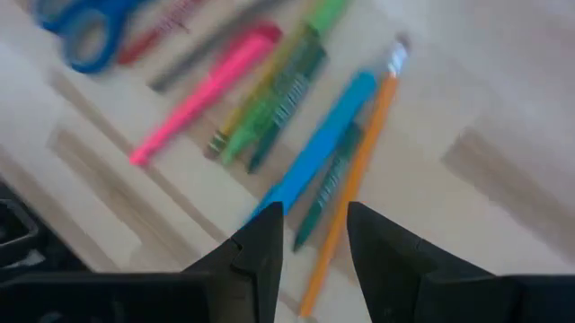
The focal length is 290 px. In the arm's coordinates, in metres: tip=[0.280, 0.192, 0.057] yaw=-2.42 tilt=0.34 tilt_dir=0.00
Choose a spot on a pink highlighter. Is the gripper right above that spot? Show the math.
Pink highlighter: at (252, 46)
Going straight down, the gripper lands at: (335, 178)
Gap right in the image ~ -0.050 m
Gap up in the image ~ 0.079 m
Image right, in the arm's axes = (cos(yaw), sin(yaw)) = (cos(-2.42), sin(-2.42)) = (-0.751, -0.661)
Image up, in the arm's axes = (-sin(yaw), cos(yaw)) = (0.661, -0.751)
Move = gap right * image right + gap up * image up = -0.050 * (-0.751, -0.661) + 0.079 * (0.661, -0.751) = (0.090, -0.026) m
New position = tip + move = (0.280, 0.192) + (0.090, -0.026) = (0.370, 0.166) m
Length of the move = sqrt(0.090**2 + (-0.026)**2) = 0.094 m
Lined up (within 0.02 m)? 0.094 >= 0.02, so no
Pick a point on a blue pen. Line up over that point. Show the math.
Blue pen: at (284, 193)
Going straight down, the gripper lands at: (335, 178)
Gap right in the image ~ -0.029 m
Gap up in the image ~ -0.009 m
Image right, in the arm's axes = (cos(yaw), sin(yaw)) = (cos(-2.42), sin(-2.42)) = (-0.751, -0.661)
Image up, in the arm's axes = (-sin(yaw), cos(yaw)) = (0.661, -0.751)
Move = gap right * image right + gap up * image up = -0.029 * (-0.751, -0.661) + (-0.009) * (0.661, -0.751) = (0.016, 0.026) m
New position = tip + move = (0.280, 0.192) + (0.016, 0.026) = (0.296, 0.218) m
Length of the move = sqrt(0.016**2 + 0.026**2) = 0.031 m
Lined up to begin with (within 0.02 m)? 0.031 >= 0.02, so no
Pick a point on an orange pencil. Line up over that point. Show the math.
Orange pencil: at (362, 157)
Going straight down, the gripper lands at: (335, 178)
Gap right in the image ~ 0.015 m
Gap up in the image ~ 0.013 m
Image right, in the arm's axes = (cos(yaw), sin(yaw)) = (cos(-2.42), sin(-2.42)) = (-0.751, -0.661)
Image up, in the arm's axes = (-sin(yaw), cos(yaw)) = (0.661, -0.751)
Move = gap right * image right + gap up * image up = 0.015 * (-0.751, -0.661) + 0.013 * (0.661, -0.751) = (-0.003, -0.020) m
New position = tip + move = (0.280, 0.192) + (-0.003, -0.020) = (0.277, 0.172) m
Length of the move = sqrt((-0.003)**2 + (-0.020)**2) = 0.02022 m
Lined up to begin with (within 0.02 m)? 0.02022 >= 0.02, so no
